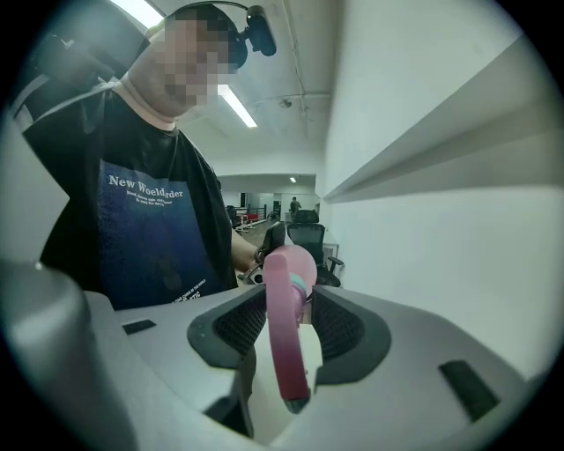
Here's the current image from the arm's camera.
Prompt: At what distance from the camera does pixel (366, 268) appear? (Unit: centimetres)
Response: 84.5 centimetres

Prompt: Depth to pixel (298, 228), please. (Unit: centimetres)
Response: 166.4 centimetres

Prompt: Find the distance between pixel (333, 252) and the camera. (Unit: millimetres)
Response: 1796 millimetres

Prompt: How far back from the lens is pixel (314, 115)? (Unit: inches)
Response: 88.4 inches

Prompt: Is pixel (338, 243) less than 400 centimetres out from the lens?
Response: Yes

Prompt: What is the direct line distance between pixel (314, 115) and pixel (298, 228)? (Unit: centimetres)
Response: 235.8 centimetres

